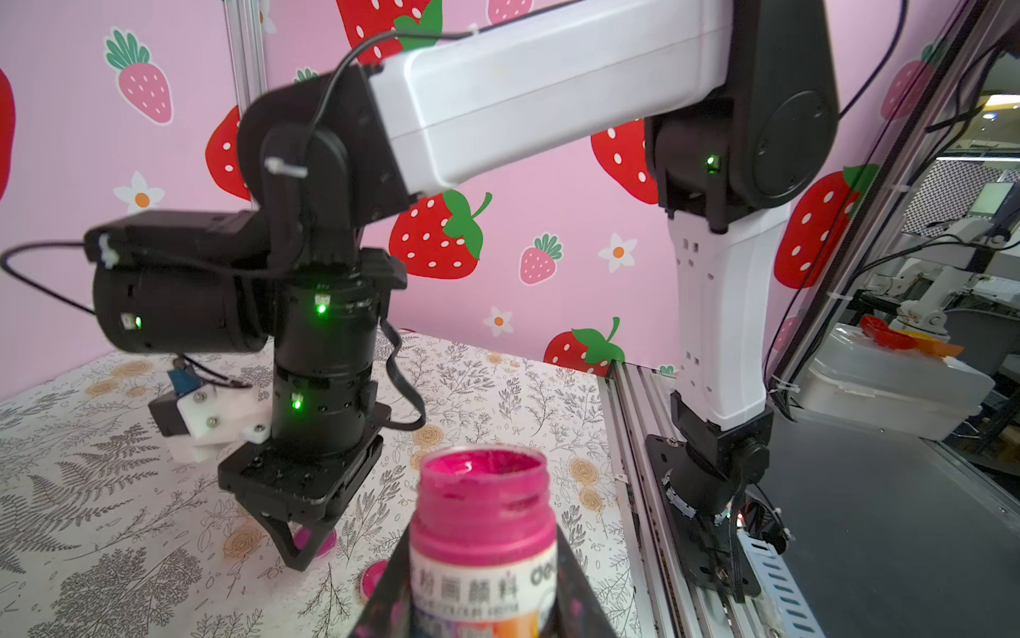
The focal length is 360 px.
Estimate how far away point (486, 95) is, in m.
0.162
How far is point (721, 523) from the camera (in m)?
0.387
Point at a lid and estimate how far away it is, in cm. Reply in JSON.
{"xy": [908, 373], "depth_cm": 58.7}
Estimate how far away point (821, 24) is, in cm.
17.8
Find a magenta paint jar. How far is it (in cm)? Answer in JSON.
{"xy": [483, 523], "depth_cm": 6.3}
